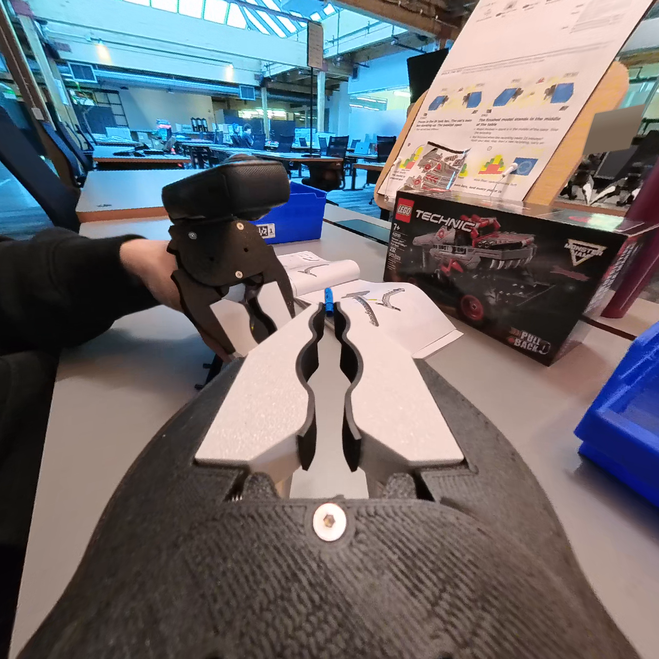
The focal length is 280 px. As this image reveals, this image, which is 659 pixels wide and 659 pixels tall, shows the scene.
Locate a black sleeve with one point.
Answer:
(53, 285)

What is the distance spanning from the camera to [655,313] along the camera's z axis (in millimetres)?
410

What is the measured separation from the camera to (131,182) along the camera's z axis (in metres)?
1.189

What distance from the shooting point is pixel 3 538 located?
0.556 ft

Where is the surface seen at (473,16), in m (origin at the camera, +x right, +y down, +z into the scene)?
(0.259, -0.565, 0.499)

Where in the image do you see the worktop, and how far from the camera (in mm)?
(125, 374), 267 mm

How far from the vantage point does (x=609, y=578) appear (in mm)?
152

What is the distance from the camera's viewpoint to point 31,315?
0.817ft

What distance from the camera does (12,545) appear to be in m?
0.171

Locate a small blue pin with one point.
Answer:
(328, 301)

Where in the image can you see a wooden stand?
[592, 103]

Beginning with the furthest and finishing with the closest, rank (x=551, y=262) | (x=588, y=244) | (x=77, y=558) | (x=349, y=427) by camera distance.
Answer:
(x=551, y=262), (x=588, y=244), (x=77, y=558), (x=349, y=427)

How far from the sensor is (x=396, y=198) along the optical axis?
1.328ft

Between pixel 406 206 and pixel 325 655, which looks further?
pixel 406 206

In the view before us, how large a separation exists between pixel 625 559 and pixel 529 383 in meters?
0.146

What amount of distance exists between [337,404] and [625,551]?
198 millimetres

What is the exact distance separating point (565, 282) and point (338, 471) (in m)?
0.273

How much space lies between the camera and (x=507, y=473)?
6.1cm

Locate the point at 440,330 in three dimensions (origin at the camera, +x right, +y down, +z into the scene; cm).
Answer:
(13.6, 0.1, 34.0)

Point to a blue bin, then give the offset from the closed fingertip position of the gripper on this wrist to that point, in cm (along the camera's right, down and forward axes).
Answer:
(296, 214), offset (-7.3, -23.7, 45.0)

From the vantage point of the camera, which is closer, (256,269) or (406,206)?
(256,269)

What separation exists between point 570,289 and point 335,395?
0.246 metres
